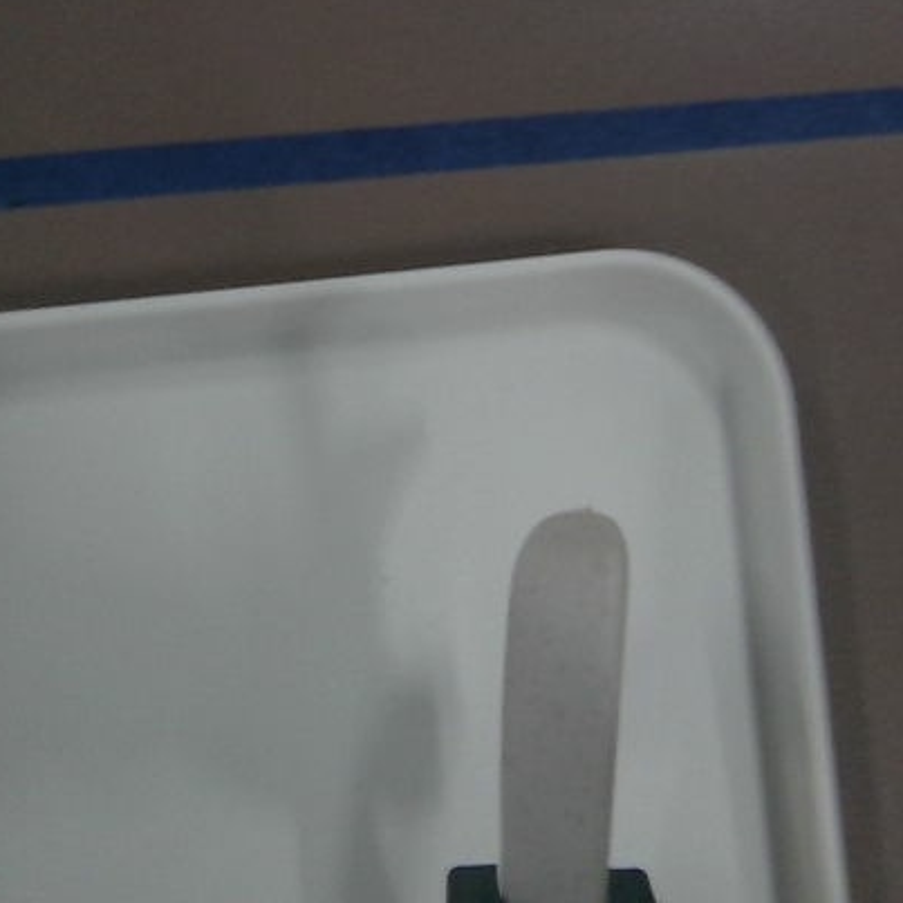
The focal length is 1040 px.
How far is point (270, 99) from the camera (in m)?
0.203
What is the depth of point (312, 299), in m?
0.188
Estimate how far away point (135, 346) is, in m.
0.190
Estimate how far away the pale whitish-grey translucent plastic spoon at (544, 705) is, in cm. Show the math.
Physical span ≈ 1.2 cm
Endpoints: (504, 703), (616, 711)
Apparent span = √((616 - 504)² + (711 - 703)²) = 112 px
Depth = focal length · physical span / apparent span = 1040 · 1.2 / 112 = 11.1 cm
